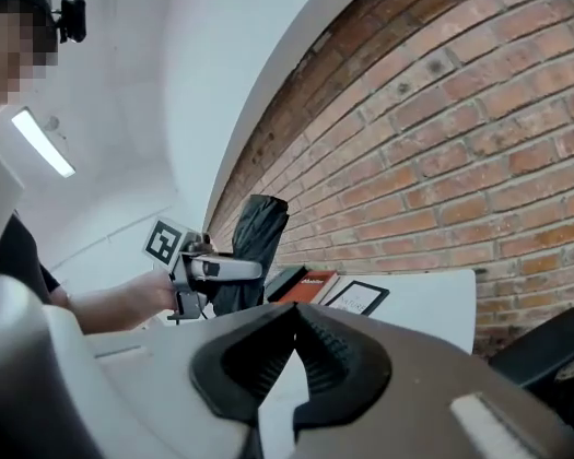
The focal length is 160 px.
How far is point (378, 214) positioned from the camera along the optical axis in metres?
0.421

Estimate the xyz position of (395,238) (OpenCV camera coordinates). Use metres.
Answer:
(0.303, 0.028, 0.409)

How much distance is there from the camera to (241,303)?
24.1 centimetres

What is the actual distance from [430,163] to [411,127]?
0.291 ft

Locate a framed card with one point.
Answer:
(358, 297)

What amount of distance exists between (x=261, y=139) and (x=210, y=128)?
26.6 centimetres

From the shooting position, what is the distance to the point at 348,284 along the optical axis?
53.4 cm

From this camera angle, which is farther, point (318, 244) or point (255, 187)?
point (255, 187)

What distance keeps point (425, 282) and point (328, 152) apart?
458 millimetres

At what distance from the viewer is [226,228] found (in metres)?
1.663

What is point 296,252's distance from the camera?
2.747 feet

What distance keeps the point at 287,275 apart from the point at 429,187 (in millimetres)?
649

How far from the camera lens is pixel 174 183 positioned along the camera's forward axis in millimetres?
2632

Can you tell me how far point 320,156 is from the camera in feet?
1.577

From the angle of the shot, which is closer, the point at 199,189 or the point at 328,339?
the point at 328,339

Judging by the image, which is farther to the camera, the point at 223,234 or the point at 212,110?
the point at 223,234

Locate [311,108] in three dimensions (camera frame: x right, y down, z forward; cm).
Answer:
(6.8, -36.2, 42.1)

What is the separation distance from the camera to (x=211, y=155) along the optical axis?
772mm

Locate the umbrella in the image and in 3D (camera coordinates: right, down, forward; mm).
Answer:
(255,236), at (-47, 11, 243)
